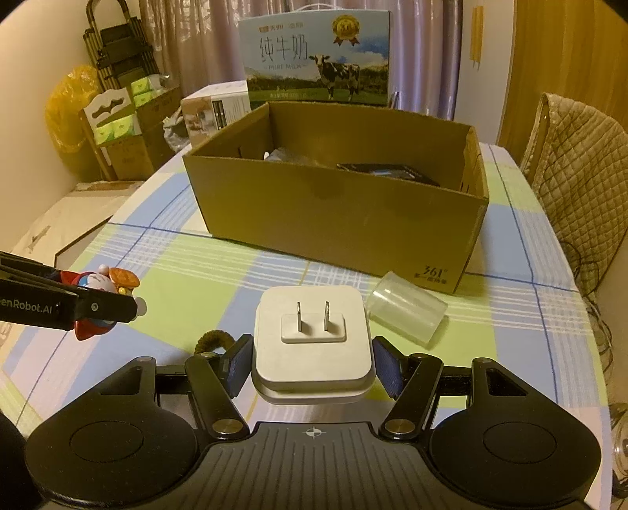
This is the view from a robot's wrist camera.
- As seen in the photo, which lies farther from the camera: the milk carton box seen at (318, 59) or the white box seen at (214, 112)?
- the white box
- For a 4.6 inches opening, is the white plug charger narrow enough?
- yes
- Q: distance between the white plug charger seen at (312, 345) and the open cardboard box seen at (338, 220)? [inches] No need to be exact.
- ~7 inches
